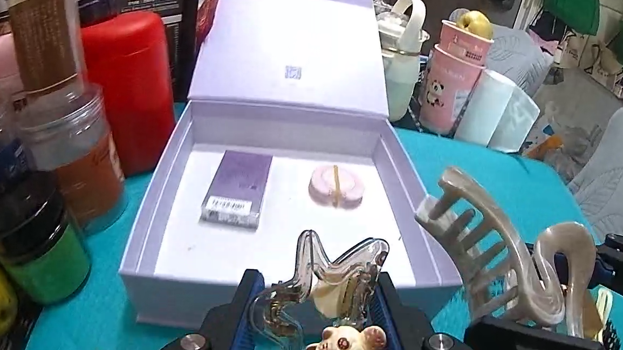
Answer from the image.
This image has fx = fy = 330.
[request] Slicing the image top to bottom at a point between the red canister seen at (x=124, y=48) and the round pink compact, would the round pink compact be in the left or right half?
[reply] right
[request] Sweeping your eyes right to left across the picture, which one do you see second, the round pink compact or the red canister?
[reply] the red canister
